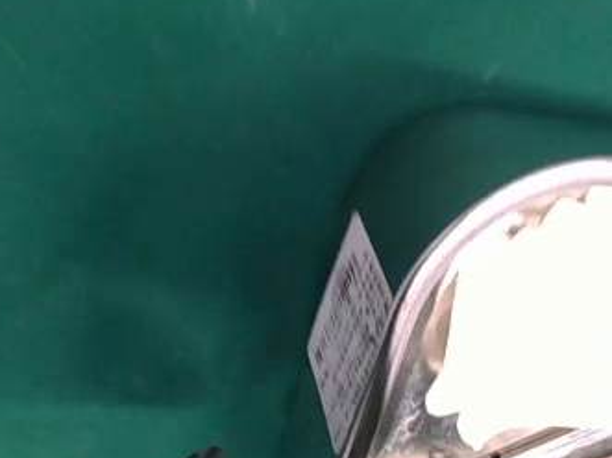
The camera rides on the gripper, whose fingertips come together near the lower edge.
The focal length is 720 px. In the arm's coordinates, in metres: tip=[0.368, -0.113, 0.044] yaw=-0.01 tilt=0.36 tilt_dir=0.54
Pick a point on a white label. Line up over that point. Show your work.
White label: pixel (348, 329)
Spot straight below the gripper: (327, 455)
Error right in the picture ≈ 0.007 m
Error up in the picture ≈ 0.026 m
Picture right, in the arm's axes = (cos(yaw), sin(yaw)) = (cos(-0.01), sin(-0.01)) = (1.000, -0.010)
Picture up, in the arm's axes = (-sin(yaw), cos(yaw)) = (0.010, 1.000)
Move = error right · picture right + error up · picture up = 0.007 · (1.000, -0.010) + 0.026 · (0.010, 1.000) = (0.007, 0.026) m
New position = tip + move = (0.368, -0.113) + (0.007, 0.026) = (0.375, -0.087) m
Length of the move = √(0.007² + 0.026²) = 0.027 m
Lined up to begin with (within 0.02 m)? 0.027 ≥ 0.02, so no
